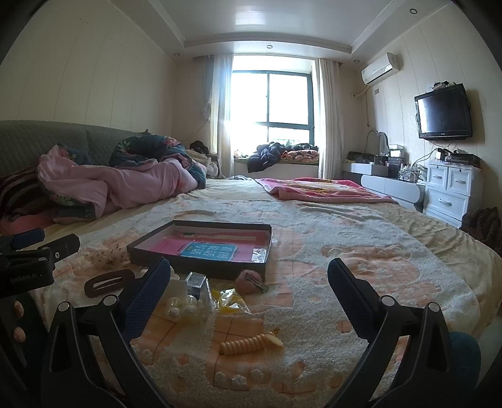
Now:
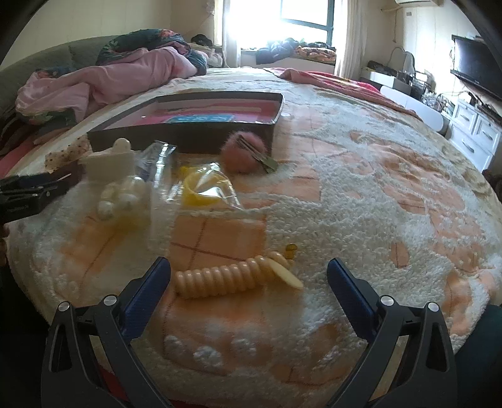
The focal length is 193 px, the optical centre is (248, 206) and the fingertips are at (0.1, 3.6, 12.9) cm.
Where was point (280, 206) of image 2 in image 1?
[270, 310]
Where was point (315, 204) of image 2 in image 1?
[289, 308]
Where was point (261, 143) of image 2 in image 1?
[258, 275]
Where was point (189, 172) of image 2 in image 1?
[220, 294]
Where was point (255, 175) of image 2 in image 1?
[256, 294]
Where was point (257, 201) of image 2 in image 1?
[258, 309]
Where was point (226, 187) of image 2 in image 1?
[241, 303]
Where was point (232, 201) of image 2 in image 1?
[245, 309]
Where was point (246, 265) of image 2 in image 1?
[255, 338]
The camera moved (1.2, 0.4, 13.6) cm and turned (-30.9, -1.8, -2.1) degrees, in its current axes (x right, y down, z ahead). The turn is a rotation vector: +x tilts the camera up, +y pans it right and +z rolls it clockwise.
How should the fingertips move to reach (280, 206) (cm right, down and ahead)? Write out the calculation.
Match in image 1: (270, 310)
Lens distortion: too large to triangulate
Estimated depth: about 13.9 cm
Right of the camera = (x - centre x) * depth / focal length = (280 - 248) * 13.9 / 193 = 2.3 cm
Down from the camera = (y - centre y) * depth / focal length = (206 - 206) * 13.9 / 193 = 0.0 cm
Offset = (right, down, depth) - fingertips = (2.3, 0.0, 13.9) - (0.1, 3.6, 12.9) = (2.2, -3.6, 1.0) cm
Would closing now pinch that exact spot? no
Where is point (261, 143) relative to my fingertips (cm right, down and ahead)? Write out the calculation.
Match in image 1: (258, 275)
Lens distortion: too large to triangulate
Estimated depth: about 17.1 cm
Right of the camera: about 1.2 cm
Down from the camera: about -5.8 cm
Offset = (right, down, depth) - fingertips = (1.2, -5.8, 17.1) - (0.1, 3.6, 12.9) = (1.1, -9.4, 4.2) cm
Would closing now pinch that exact spot? no
